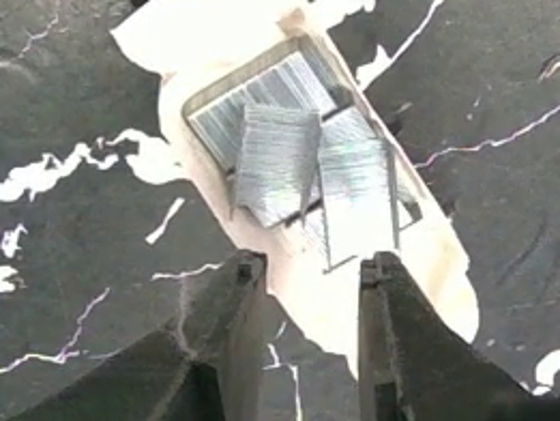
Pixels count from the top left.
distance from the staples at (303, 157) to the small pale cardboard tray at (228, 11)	2.7cm
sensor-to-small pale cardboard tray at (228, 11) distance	14.7cm
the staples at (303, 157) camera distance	15.4cm
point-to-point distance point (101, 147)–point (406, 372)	8.9cm
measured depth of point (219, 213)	15.9cm
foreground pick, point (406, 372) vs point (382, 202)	point (406, 372)
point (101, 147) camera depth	16.5cm
